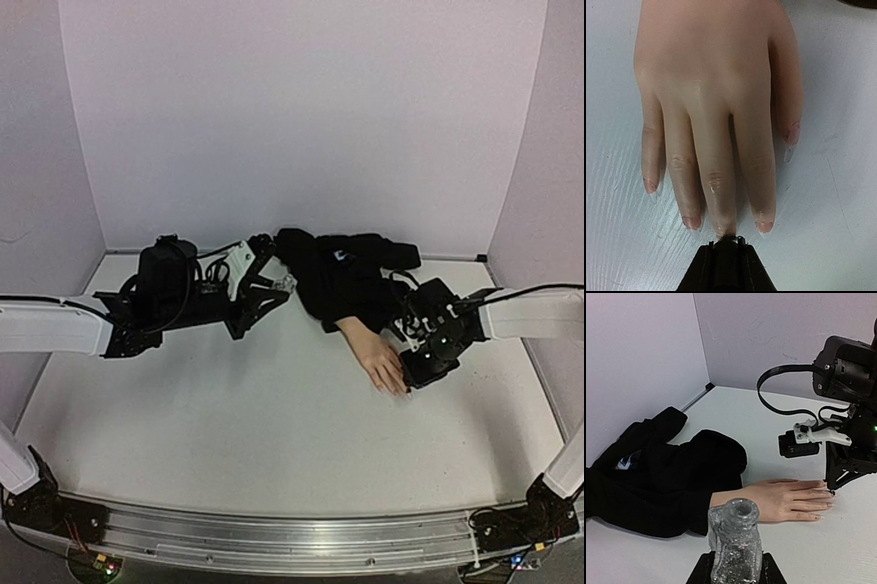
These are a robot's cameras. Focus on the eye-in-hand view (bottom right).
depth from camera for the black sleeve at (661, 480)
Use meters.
0.404 meters
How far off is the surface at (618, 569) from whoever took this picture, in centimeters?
32.4 centimeters
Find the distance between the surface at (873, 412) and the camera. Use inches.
9.9 inches
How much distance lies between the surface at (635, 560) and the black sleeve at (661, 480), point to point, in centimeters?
14.9 centimeters
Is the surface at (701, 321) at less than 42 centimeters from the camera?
no
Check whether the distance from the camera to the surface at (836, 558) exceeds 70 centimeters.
no
